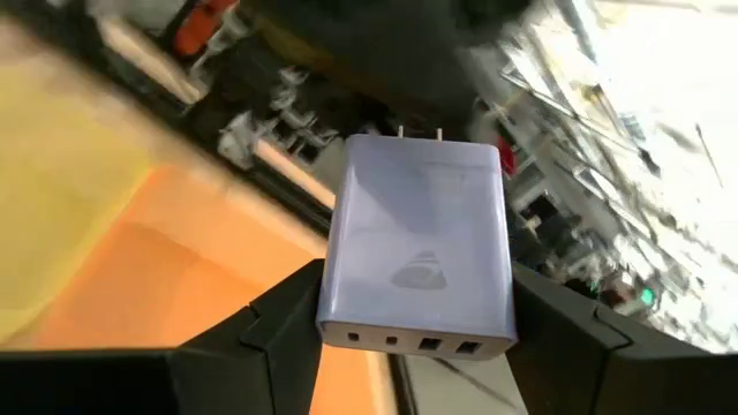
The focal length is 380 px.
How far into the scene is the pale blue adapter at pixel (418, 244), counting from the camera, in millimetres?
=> 94
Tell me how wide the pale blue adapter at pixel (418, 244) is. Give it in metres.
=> 0.045
